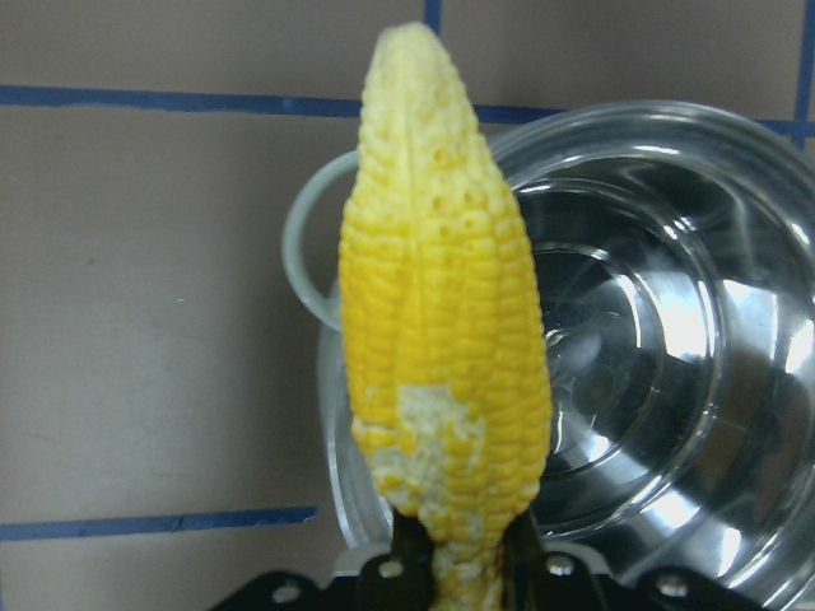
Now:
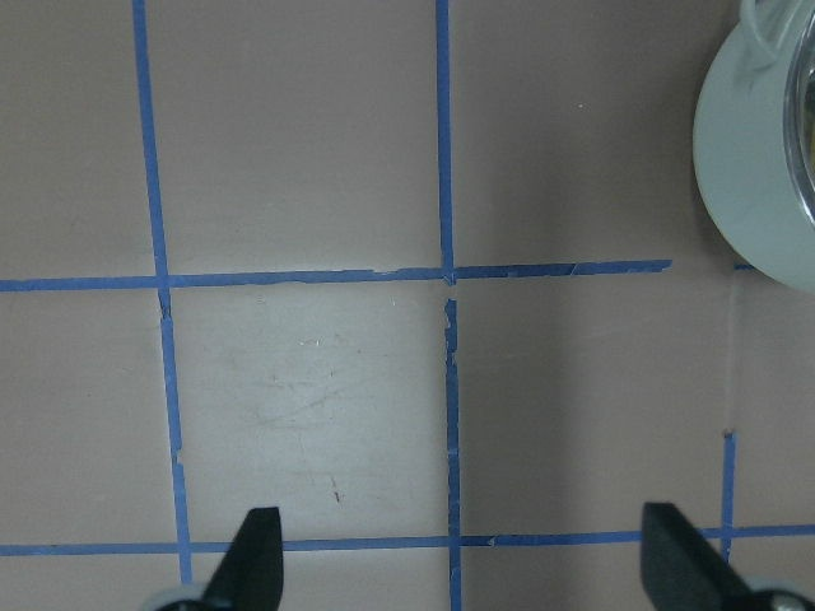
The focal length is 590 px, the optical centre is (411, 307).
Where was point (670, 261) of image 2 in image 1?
[314, 509]
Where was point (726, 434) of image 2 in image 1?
out of view
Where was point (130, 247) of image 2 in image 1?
out of view
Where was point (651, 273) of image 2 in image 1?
[291, 523]
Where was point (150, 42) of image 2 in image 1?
out of view
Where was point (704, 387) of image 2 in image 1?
out of view
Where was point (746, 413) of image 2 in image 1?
out of view
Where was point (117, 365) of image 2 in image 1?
out of view
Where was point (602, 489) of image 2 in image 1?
out of view
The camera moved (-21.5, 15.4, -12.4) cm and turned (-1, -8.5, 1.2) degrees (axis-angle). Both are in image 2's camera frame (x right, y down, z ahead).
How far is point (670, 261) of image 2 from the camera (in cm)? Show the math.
Same point in image 1: (314, 509)
Lens distortion: small
Without the rotation = (314, 509) rotated by (1, 8.5, -1.2) degrees = (407, 496)
Disparity in x = 407 - 670 = -263 px
Pixels from centre = 407 - 411 = -4 px
Depth = (focal length × move right - pixels from centre × move ahead) / disparity = (590 × (-21.5) - (-4) × (-12.4)) / (-263) = (-12685 - 49.6) / (-263) = -12734.6 / (-263) = 48.4 cm
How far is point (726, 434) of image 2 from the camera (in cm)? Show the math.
Same point in image 1: out of view, so can't triangulate
Depth by eye ≈ 50.9 cm
